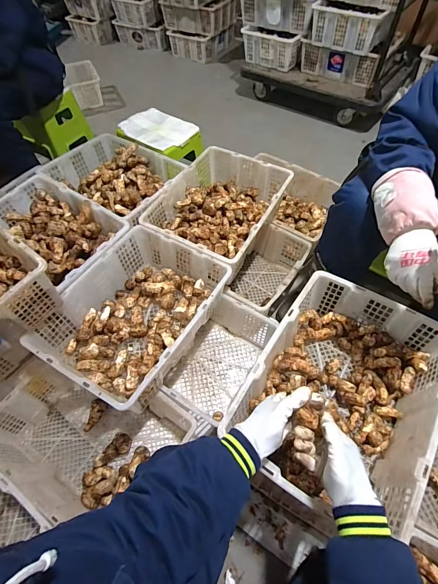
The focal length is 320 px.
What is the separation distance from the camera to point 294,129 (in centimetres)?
179.7

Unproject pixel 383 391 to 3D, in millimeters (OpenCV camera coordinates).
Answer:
(391, 237, 756)

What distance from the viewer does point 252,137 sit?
177.1cm

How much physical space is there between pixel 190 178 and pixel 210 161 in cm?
15.1

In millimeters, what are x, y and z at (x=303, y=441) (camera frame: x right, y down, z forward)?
(136, 241, 514)

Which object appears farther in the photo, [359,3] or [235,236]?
[359,3]

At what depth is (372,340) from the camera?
2.623 feet

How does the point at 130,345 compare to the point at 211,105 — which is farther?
the point at 211,105

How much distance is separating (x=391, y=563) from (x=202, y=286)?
77.4 centimetres

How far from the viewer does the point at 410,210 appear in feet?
1.98

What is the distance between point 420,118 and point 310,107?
63.24 inches

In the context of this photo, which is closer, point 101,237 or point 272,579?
point 272,579

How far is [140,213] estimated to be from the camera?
1084mm

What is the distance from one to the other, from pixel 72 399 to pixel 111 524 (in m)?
0.79

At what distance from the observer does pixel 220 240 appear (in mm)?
1065

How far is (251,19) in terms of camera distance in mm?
1966

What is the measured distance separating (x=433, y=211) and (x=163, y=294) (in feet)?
2.34

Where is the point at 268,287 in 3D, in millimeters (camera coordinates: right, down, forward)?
(198, -18, 1263)

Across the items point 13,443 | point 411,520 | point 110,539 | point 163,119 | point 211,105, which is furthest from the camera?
point 211,105

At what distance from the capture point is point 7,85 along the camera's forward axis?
1.32m

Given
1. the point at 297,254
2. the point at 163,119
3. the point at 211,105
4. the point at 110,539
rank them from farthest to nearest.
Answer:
the point at 211,105 → the point at 163,119 → the point at 297,254 → the point at 110,539

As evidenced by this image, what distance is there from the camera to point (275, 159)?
147.8 cm

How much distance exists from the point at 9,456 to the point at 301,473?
82.9 centimetres
